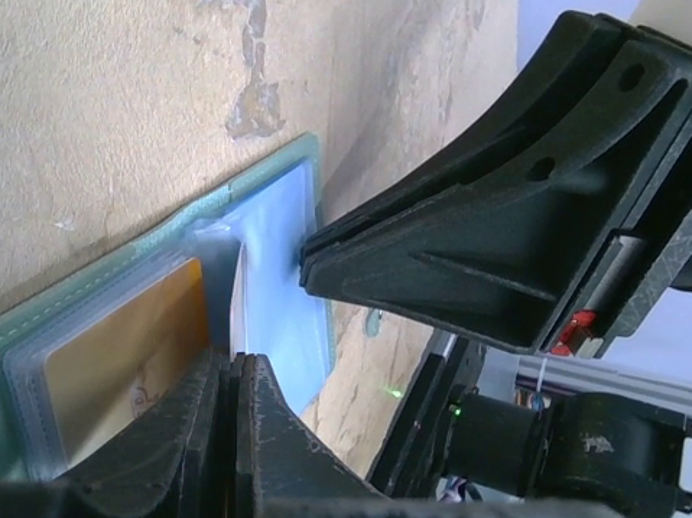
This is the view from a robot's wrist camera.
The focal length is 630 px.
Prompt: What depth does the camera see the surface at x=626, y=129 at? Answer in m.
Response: Around 0.182 metres.

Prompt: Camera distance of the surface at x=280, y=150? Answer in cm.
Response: Depth: 21.1 centimetres.

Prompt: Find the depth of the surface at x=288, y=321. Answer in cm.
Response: 22.3 centimetres or so.

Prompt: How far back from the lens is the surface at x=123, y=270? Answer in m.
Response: Somewhere near 0.149 metres.

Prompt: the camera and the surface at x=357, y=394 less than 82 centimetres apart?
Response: yep

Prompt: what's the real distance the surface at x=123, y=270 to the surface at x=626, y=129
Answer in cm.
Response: 14.1 centimetres

